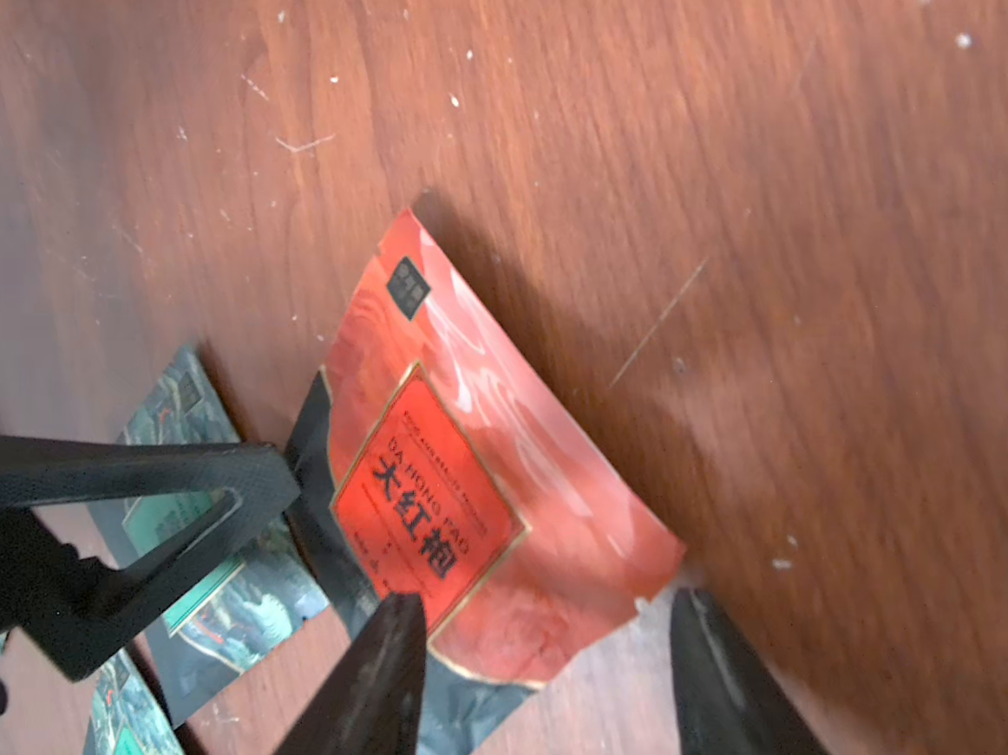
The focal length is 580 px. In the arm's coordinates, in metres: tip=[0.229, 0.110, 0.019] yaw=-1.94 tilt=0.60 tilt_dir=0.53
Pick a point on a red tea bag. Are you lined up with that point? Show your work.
Red tea bag: pixel (468, 489)
Going straight down, the gripper lands at: (575, 602)
Error right in the picture ≈ -0.023 m
Error up in the picture ≈ 0.015 m
Picture right, in the arm's axes = (cos(yaw), sin(yaw)) = (cos(-1.94), sin(-1.94)) = (-0.361, -0.933)
Picture up, in the arm's axes = (-sin(yaw), cos(yaw)) = (0.933, -0.361)
Move = error right × picture right + error up × picture up = -0.023 × (-0.361, -0.933) + 0.015 × (0.933, -0.361) = (0.022, 0.016) m
Target = tip + move = (0.229, 0.110) + (0.022, 0.016) = (0.251, 0.126) m
Distance to move = √(0.022² + 0.016²) = 0.027 m
Lined up (within 0.02 m)? 0.027 ≥ 0.02, so no
